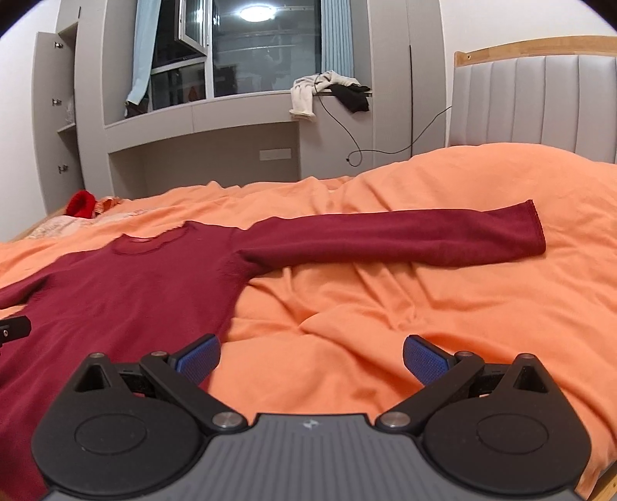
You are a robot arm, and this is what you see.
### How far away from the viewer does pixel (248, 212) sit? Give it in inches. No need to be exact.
23

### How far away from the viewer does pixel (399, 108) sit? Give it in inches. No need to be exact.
62

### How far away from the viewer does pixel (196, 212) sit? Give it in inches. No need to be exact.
24

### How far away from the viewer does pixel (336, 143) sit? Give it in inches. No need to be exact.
66

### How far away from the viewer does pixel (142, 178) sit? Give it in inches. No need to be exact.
79

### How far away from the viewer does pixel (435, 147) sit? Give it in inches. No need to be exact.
67

